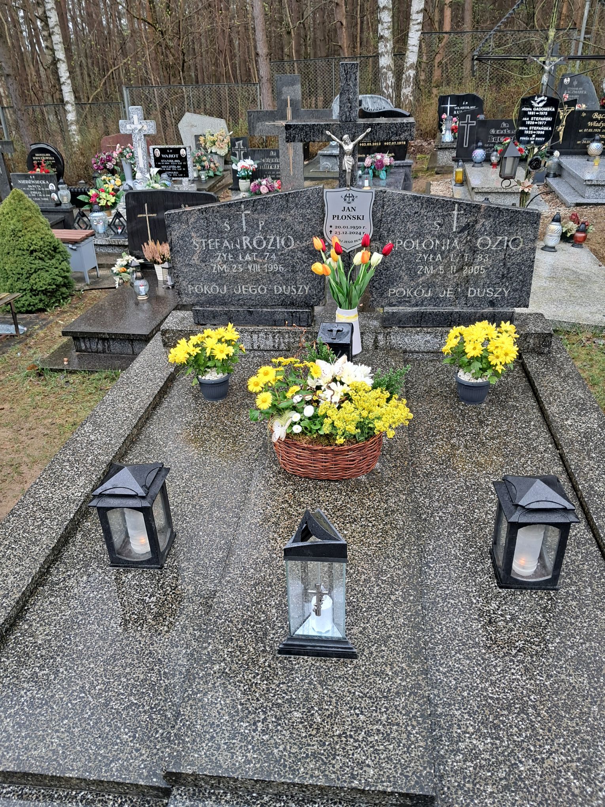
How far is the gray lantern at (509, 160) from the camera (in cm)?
476.2
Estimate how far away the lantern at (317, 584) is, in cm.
128.8
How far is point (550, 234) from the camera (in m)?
4.577
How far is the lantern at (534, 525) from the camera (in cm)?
150.2
